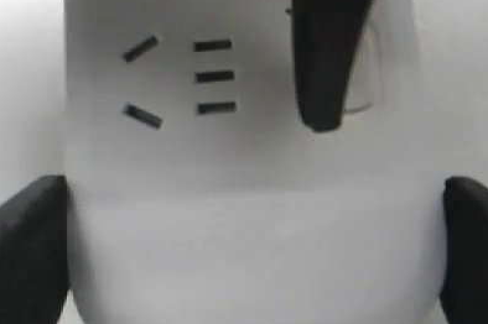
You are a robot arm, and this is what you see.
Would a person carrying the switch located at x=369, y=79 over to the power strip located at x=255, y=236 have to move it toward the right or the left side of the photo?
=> left
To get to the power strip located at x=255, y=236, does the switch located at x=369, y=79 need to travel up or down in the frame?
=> down
